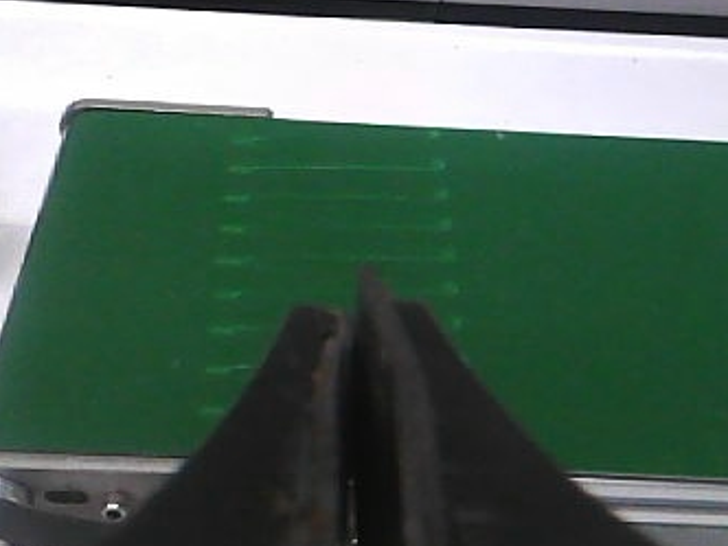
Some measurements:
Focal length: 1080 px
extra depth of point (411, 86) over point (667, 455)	214 mm
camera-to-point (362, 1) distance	582 mm
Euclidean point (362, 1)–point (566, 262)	262 mm
